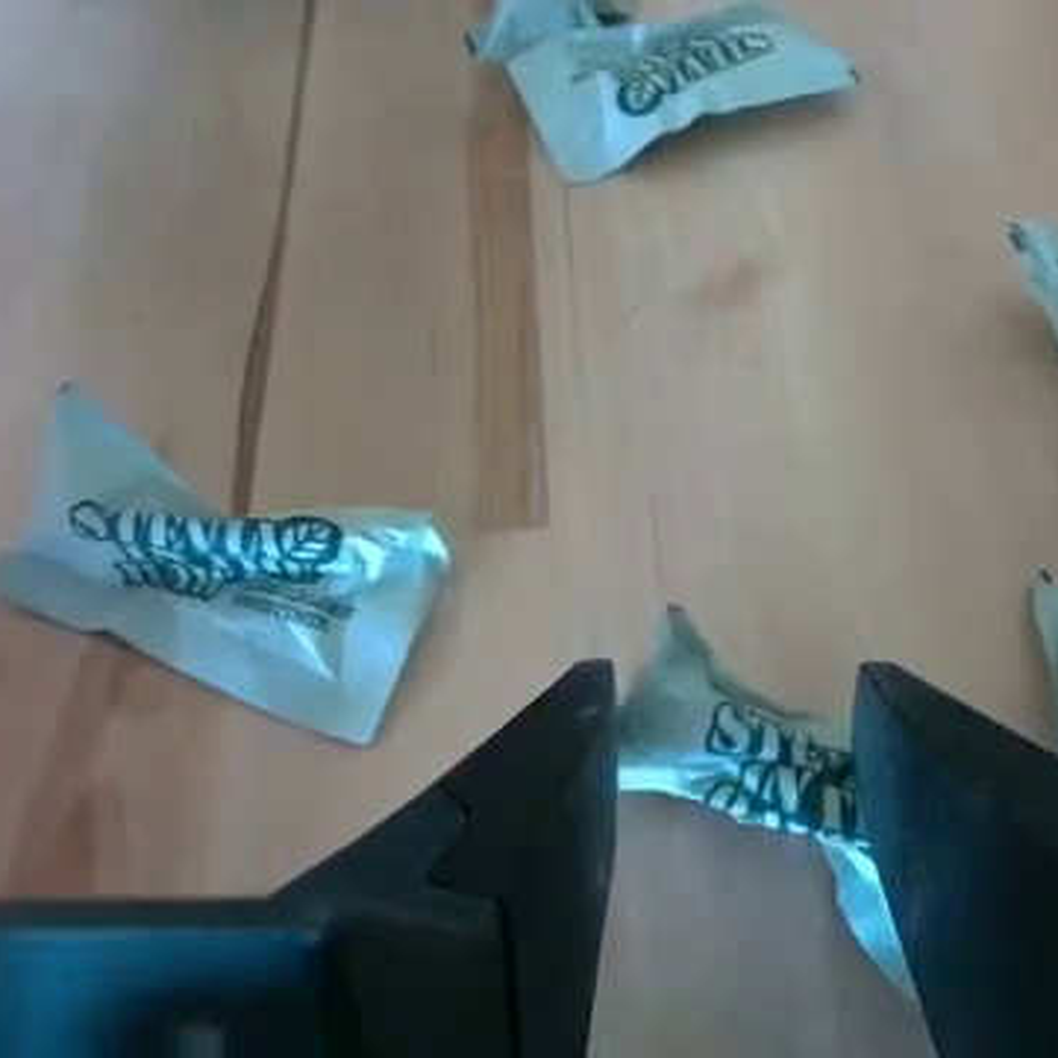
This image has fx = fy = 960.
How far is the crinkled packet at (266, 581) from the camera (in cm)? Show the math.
Physical size ≈ 5.2 cm
Edge pixels: (38, 492), (413, 639)
Size in the image = sqrt((413 - 38)^2 + (639 - 492)^2) = 403 px
Depth = focal length * physical size / size in the image = 960 * 5.2 / 403 = 12.4 cm
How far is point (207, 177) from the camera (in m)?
0.175
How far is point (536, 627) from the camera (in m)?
0.127
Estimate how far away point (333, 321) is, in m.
0.156
